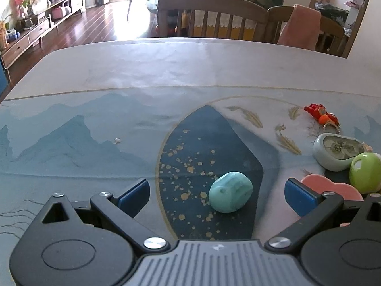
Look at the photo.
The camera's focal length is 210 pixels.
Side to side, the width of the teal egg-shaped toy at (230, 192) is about 4 centimeters.
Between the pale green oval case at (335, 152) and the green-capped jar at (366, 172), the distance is 5 centimeters.
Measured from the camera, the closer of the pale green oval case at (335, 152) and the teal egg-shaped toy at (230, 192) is the teal egg-shaped toy.
